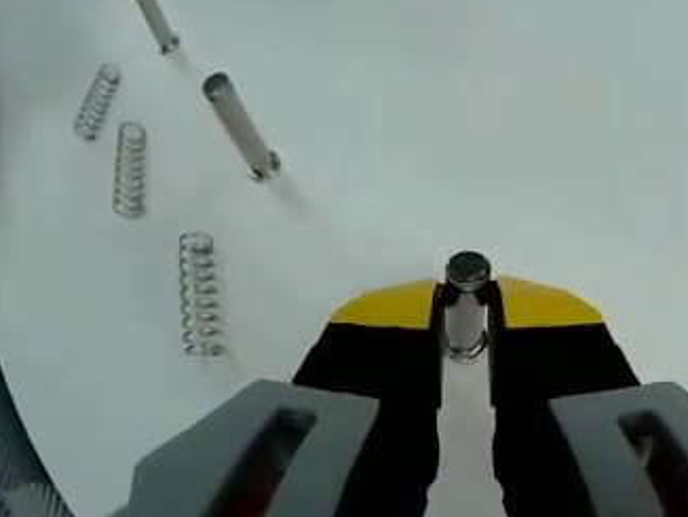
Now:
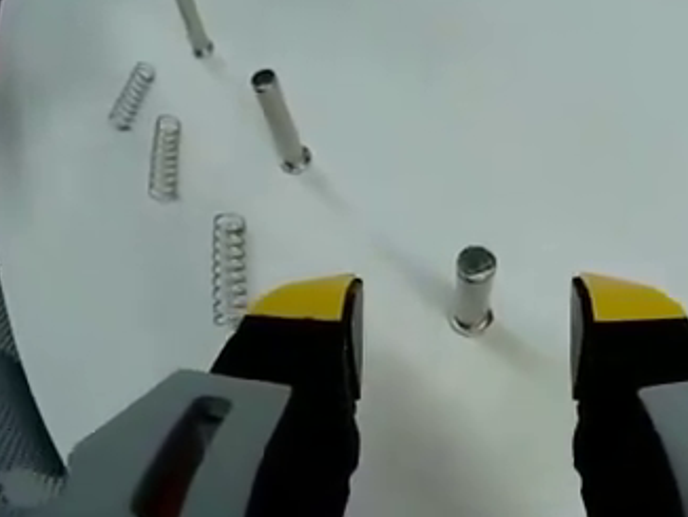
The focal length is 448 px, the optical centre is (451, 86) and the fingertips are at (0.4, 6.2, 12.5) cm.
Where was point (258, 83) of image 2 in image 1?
[210, 89]
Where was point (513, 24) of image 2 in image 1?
[500, 0]
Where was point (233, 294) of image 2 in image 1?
[203, 321]
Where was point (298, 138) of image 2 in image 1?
[263, 143]
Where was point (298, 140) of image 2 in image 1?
[263, 145]
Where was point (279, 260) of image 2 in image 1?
[251, 281]
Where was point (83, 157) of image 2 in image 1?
[54, 170]
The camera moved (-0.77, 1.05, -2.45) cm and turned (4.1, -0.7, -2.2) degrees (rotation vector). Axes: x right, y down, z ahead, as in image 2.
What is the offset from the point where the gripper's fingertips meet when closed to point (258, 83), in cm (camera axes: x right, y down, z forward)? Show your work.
Same point in image 1: (210, 89)
Lens distortion: too large to triangulate
Depth by eye ≈ 17.8 cm
Right of the camera ≈ -8.2 cm
Down from the camera ≈ -0.1 cm
From the fingertips = (right, down, depth) - fingertips = (-8.2, -0.1, 17.8) - (0.4, 6.2, 12.5) = (-8.6, -6.3, 5.3) cm
If I closed now, would that point be between the fingertips? no
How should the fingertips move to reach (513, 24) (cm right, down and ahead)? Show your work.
Same point in image 1: (500, 0)
Lens distortion: small
With the camera's turn undone = (500, 0) rotated by (-4.1, 0.7, 2.2) degrees = (508, 35)
Parallax in y = 35 - 24 = 11 px
Pixels from centre = 35 - 86 = -51 px
Depth = (focal length · move down - pixels from centre · move ahead) / parallax = (448 · 1.05 - (-51) · (-2.45)) / 11 = (470.4 - 124.95) / 11 = 345.45 / 11 = 31.4 cm
Right of the camera = (x - centre x) · depth / focal length = (513 - 451) · 31.4 / 448 = 4.3 cm
Down from the camera = (y - centre y) · depth / focal length = (24 - 86) · 31.4 / 448 = -4.3 cm
From the fingertips = (right, down, depth) - fingertips = (4.3, -4.3, 31.4) - (0.4, 6.2, 12.5) = (3.9, -10.5, 18.9) cm
If I closed now, would that point be between the fingertips? no
